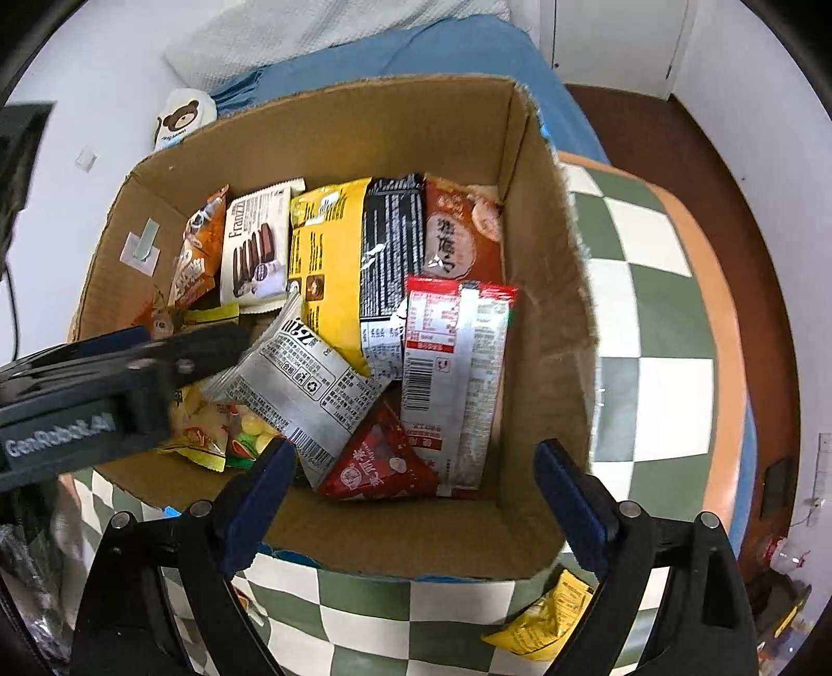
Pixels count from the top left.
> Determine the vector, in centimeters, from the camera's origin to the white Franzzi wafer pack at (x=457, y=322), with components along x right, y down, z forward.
(2.4, -1.5, 17.0)
